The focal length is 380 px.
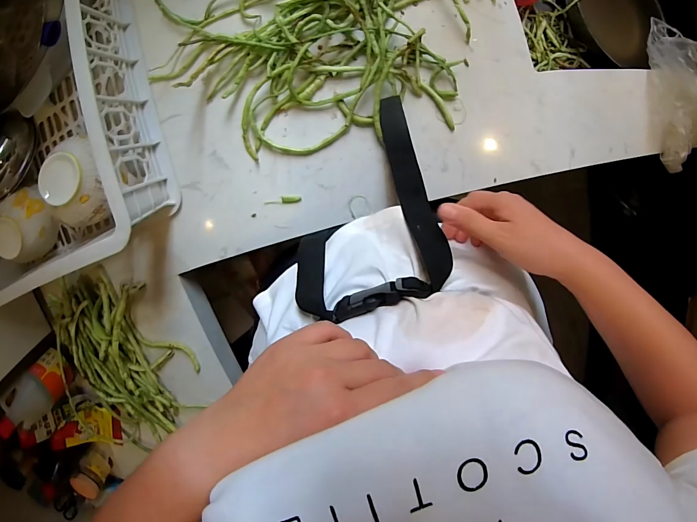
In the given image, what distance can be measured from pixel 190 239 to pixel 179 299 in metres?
0.098

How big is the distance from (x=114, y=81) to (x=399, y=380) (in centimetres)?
48.3

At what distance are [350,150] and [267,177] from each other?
110 mm

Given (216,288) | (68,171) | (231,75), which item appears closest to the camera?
(68,171)

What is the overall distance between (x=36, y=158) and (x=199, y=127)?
272mm

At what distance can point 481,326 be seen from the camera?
274mm

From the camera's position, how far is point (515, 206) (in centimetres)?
30.7

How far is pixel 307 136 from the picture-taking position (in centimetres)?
44.7

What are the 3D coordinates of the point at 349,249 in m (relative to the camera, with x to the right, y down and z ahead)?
(0.001, -0.012, 0.384)

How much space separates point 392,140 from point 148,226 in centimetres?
35.0

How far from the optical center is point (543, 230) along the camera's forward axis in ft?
0.950

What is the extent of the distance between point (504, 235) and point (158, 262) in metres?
0.455

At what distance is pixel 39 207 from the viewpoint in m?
0.385

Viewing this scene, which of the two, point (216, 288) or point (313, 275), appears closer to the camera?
point (313, 275)

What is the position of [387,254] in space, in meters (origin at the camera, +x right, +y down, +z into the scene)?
(0.038, -0.006, 0.365)

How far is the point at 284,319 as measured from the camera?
1.219ft

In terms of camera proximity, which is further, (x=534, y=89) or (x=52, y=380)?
(x=52, y=380)

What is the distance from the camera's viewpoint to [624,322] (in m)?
0.264

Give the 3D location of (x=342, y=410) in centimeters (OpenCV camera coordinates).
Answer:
(-0.3, 7.8, 18.5)

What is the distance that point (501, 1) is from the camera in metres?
0.386

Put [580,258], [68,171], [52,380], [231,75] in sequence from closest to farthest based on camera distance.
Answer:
[580,258], [68,171], [231,75], [52,380]

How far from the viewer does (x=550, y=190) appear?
3.818 feet

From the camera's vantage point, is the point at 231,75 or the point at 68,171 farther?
the point at 231,75
